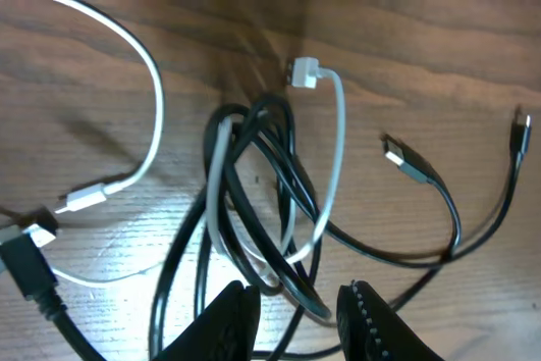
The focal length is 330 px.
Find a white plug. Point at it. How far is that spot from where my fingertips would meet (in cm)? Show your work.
Where the fingertips would meet: pixel (296, 301), depth ≈ 9.5 cm
White plug: pixel (305, 75), depth ≈ 17.3 cm
Forward = object depth - fingertip depth = 17.3 - 9.5 = 7.8 cm
Right of the fingertips ≈ 0.4 cm
Down from the fingertips ≈ -9.0 cm
Distance = sqrt(forward^2 + right^2 + down^2) = sqrt(7.8^2 + 0.4^2 + (-9.0)^2) = 11.9 cm
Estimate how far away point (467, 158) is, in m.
0.225
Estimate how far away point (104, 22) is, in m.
0.152
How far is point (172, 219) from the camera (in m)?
0.184
